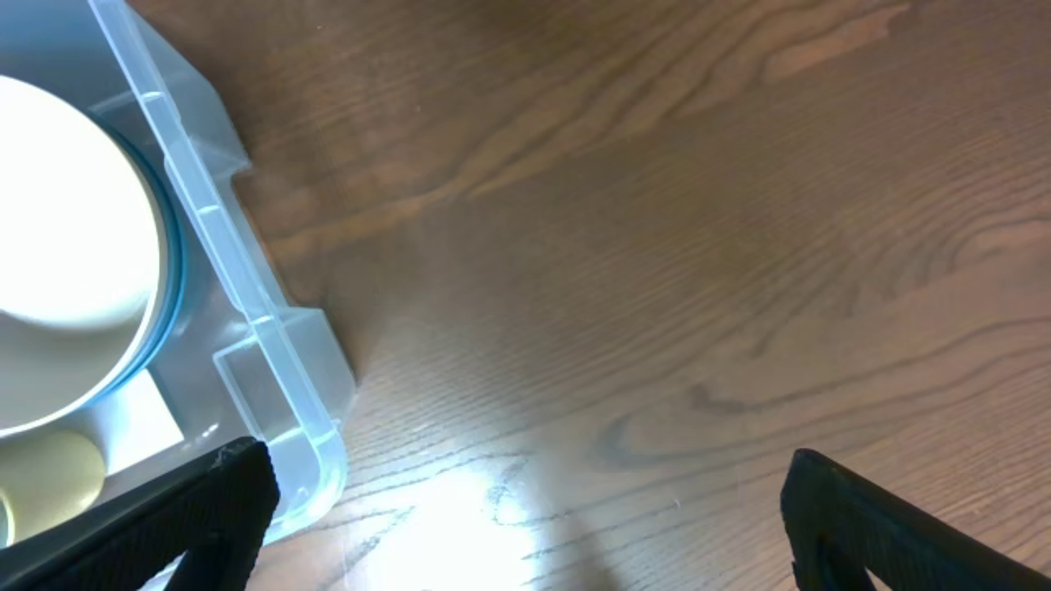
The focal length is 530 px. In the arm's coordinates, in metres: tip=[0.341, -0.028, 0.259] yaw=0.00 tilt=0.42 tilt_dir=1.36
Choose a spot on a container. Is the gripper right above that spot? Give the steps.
Container: at (250, 371)
Spot straight below the gripper: (486, 339)
Error right in the picture ≈ -0.153 m
Error up in the picture ≈ -0.021 m
Picture right, in the arm's axes = (cos(yaw), sin(yaw)) = (cos(0.00), sin(0.00)) = (1.000, 0.000)
Picture up, in the arm's axes = (-sin(yaw), cos(yaw)) = (0.000, 1.000)
Move = error right × picture right + error up × picture up = -0.153 × (1.000, 0.000) + (-0.021) × (0.000, 1.000) = (-0.153, -0.021) m
Goal = tip + move = (0.341, -0.028) + (-0.153, -0.021) = (0.188, -0.049) m
Distance to move = √((-0.153)² + (-0.021)²) = 0.154 m
Lined up (within 0.02 m)? 0.154 ≥ 0.02, so no
